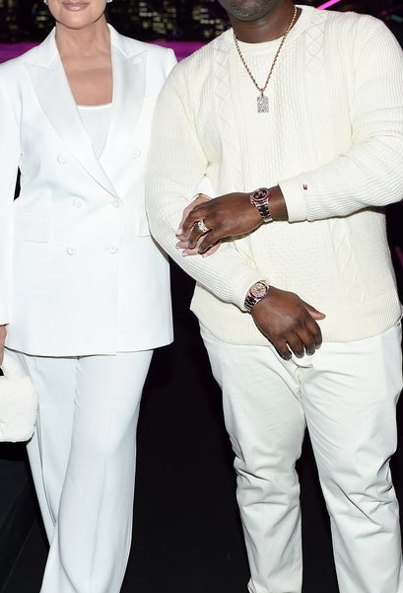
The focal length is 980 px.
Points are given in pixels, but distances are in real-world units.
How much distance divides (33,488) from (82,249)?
117 centimetres

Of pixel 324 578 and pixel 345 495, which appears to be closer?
pixel 345 495

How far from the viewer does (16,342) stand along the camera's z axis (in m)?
2.16

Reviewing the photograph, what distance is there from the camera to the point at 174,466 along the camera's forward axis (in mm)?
3429

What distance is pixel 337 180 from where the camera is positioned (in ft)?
5.90

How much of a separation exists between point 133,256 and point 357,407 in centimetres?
57

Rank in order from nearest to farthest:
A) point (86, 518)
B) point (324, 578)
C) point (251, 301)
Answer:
point (251, 301) < point (86, 518) < point (324, 578)

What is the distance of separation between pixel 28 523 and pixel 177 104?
1.50 metres

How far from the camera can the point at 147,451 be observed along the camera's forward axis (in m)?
3.55

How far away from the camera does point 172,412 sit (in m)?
3.92

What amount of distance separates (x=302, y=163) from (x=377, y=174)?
0.56ft

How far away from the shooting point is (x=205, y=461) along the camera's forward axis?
3465 mm

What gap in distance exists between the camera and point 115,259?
210 centimetres

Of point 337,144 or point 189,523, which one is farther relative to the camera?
point 189,523

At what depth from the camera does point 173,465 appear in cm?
344

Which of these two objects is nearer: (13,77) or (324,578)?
(13,77)

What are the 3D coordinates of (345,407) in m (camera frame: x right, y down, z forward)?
(0.29, 0.22, 1.98)

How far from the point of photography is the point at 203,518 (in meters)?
3.06

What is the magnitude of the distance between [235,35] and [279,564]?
4.01 ft

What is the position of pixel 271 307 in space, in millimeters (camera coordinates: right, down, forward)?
(132, 21, 1855)

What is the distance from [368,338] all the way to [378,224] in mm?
244

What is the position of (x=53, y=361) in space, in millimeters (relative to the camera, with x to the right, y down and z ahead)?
(-332, 146, 2198)

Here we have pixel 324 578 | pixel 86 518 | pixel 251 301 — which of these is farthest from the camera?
pixel 324 578
